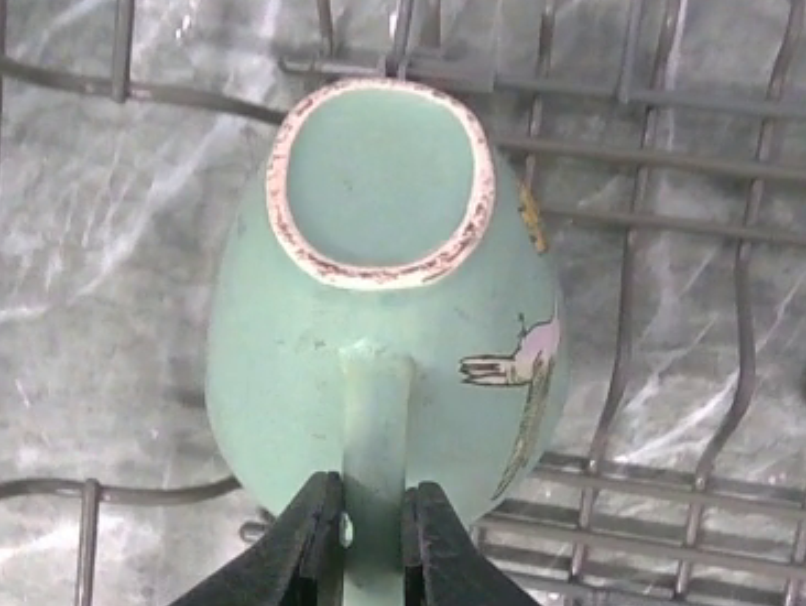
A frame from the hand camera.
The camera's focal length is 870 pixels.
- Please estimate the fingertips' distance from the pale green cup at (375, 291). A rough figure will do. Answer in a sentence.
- The gap between the jaw tips and the pale green cup at (375, 291) is about 3cm.
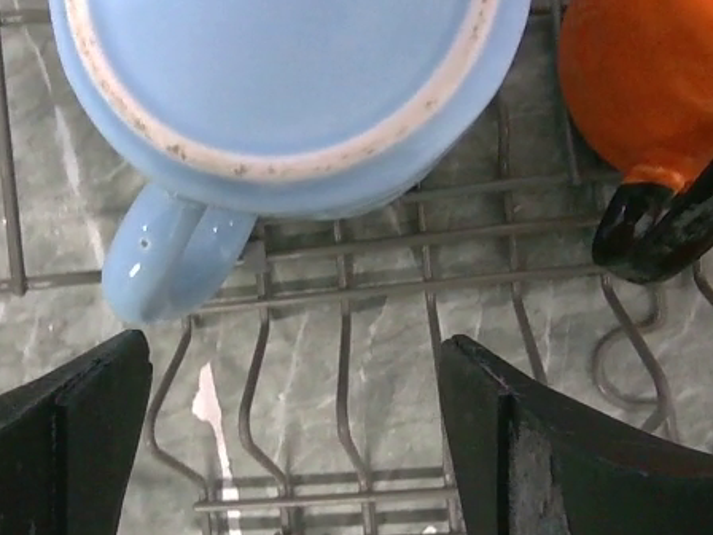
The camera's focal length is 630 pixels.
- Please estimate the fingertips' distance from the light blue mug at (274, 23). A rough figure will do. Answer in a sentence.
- The gap between the jaw tips and the light blue mug at (274, 23) is about 7cm.
